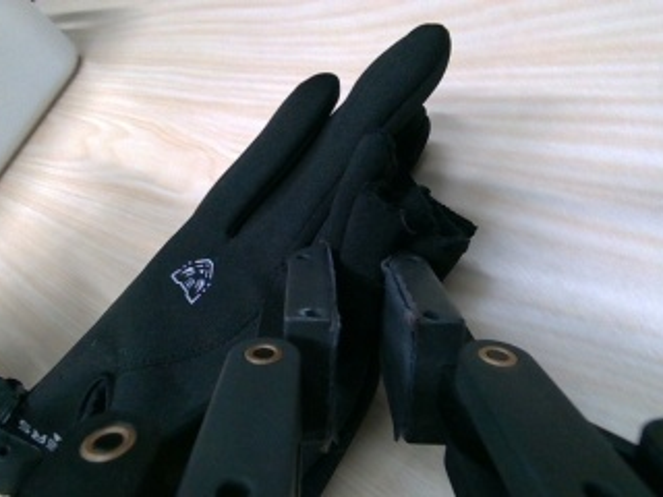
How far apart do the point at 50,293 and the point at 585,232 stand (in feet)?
0.861

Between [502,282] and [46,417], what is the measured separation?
14.8 centimetres

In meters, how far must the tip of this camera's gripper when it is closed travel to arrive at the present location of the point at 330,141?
0.043

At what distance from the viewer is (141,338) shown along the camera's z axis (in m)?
0.136

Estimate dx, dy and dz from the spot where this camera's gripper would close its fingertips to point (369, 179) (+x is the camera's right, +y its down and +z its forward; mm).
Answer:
(6, -24, 0)

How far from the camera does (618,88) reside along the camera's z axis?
0.513ft

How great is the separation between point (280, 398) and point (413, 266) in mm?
45

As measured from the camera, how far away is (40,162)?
1.072 feet

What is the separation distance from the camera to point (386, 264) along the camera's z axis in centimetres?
9.7

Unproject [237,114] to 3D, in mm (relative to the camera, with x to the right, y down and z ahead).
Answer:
(-52, -73, 245)

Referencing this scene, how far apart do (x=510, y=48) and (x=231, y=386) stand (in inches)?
7.06

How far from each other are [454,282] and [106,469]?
0.398 feet

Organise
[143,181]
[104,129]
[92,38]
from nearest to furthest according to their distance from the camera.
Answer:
[143,181] → [104,129] → [92,38]

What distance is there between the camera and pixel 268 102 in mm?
237

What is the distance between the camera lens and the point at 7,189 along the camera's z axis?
0.333 metres

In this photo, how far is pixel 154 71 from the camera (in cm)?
31.0

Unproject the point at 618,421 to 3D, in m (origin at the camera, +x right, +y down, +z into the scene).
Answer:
(0.072, 0.043, 0.116)

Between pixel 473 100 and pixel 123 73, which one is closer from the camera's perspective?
pixel 473 100

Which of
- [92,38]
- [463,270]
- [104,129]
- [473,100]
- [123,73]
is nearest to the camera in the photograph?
[463,270]

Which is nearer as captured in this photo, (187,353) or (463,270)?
(187,353)

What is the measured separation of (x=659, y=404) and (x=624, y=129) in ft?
0.281

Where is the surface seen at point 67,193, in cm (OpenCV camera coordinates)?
(-17.5, -3.6, 28.9)

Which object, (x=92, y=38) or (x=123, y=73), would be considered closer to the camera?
(x=123, y=73)

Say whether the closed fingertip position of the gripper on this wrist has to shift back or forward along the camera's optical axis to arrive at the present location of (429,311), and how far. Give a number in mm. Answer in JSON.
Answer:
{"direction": "back", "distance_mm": 38}

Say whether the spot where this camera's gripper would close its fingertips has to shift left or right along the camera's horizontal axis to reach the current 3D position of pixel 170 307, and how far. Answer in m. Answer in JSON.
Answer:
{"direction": "left", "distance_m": 0.054}

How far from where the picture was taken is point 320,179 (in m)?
0.132

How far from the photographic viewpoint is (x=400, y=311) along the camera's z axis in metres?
0.080
